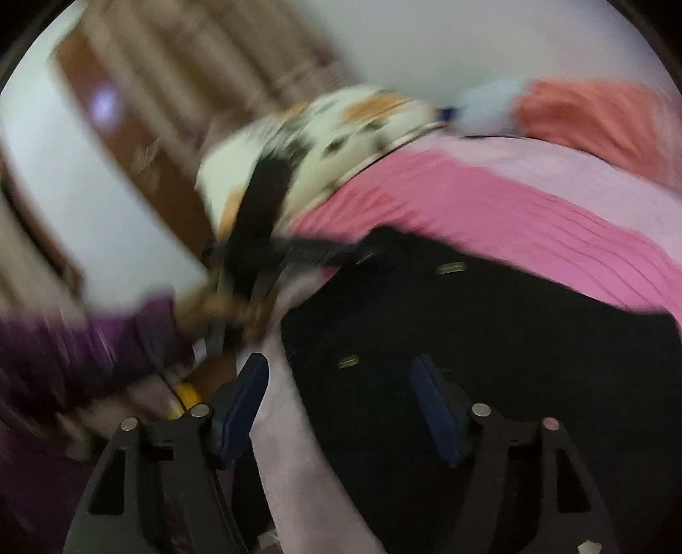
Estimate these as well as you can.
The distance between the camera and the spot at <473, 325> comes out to 7.0 inches.
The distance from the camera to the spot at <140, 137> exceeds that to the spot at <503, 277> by 20.8 inches.
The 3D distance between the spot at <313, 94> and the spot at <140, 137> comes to 29.5 inches.
